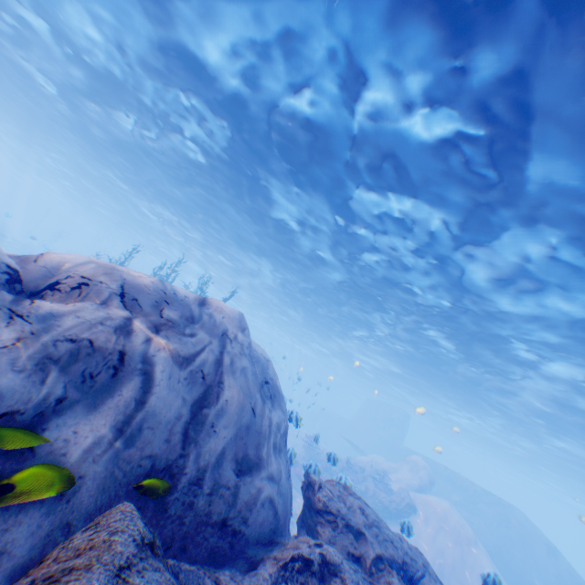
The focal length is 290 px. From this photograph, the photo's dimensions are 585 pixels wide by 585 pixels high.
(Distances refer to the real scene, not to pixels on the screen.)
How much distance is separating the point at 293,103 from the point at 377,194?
14.2ft

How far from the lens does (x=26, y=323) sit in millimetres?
3143

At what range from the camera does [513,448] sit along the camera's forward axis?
35031 millimetres

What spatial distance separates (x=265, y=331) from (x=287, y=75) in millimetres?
53451

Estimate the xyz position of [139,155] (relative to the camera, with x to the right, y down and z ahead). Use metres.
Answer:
(-10.18, -9.09, 19.45)

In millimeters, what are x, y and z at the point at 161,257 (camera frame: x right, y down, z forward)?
(-22015, -5907, 49094)

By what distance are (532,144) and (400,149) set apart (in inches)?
129

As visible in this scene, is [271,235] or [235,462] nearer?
[235,462]

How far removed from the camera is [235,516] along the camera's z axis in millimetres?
3980

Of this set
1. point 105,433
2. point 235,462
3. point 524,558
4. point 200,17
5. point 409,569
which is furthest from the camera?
point 524,558

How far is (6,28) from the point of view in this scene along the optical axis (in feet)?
48.4

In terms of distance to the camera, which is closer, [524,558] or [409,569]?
[409,569]

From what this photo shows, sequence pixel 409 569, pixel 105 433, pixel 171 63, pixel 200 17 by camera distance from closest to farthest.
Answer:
1. pixel 105 433
2. pixel 409 569
3. pixel 200 17
4. pixel 171 63

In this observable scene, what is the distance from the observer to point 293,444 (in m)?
27.4

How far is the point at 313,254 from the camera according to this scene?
1850 cm

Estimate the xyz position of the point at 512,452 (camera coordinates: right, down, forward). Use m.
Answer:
(28.11, 20.51, 37.41)

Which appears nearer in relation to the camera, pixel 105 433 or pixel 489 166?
pixel 105 433

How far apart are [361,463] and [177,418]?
77.8 ft

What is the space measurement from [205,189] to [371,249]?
11.2 m

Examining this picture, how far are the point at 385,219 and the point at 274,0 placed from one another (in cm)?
783

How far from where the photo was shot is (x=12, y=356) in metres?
2.78

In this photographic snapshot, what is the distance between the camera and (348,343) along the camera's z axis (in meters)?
33.0

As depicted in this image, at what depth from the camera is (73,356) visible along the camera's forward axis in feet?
10.8
